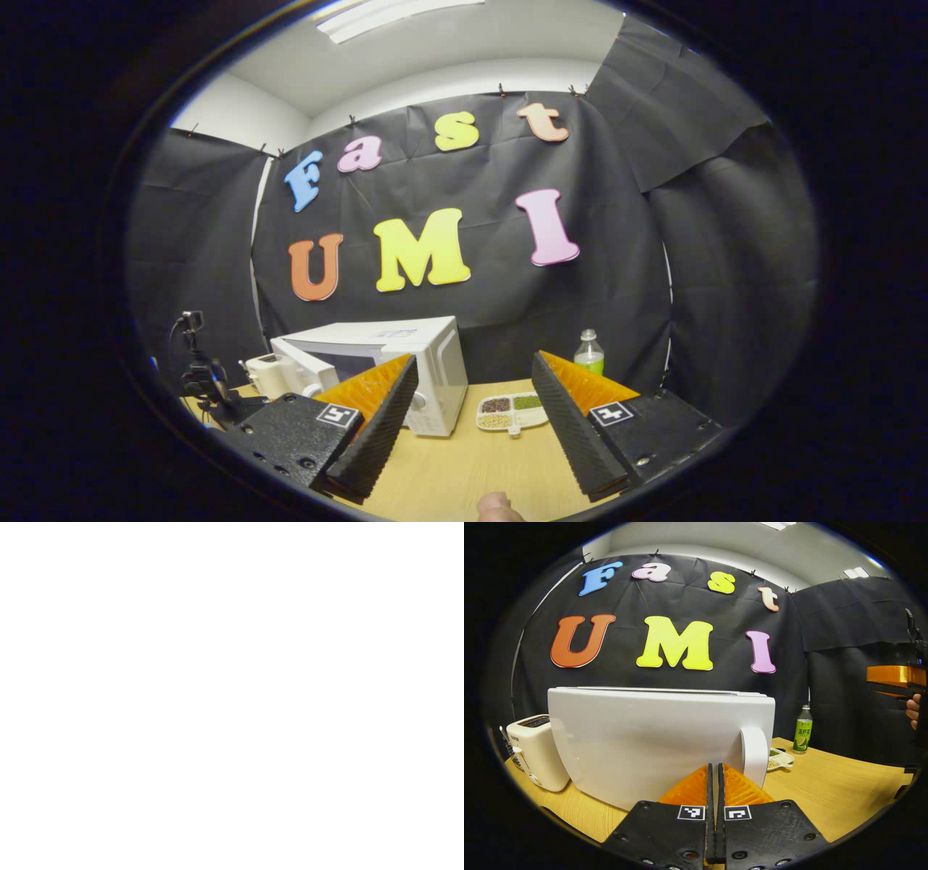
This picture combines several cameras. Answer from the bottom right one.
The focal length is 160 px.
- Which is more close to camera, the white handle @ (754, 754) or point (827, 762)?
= white handle @ (754, 754)
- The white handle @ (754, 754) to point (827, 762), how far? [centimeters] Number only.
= 47.5
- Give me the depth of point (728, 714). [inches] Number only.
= 5.5
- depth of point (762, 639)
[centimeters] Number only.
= 77.5
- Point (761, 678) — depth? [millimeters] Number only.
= 762
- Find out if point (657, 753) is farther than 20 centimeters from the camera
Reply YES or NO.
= NO
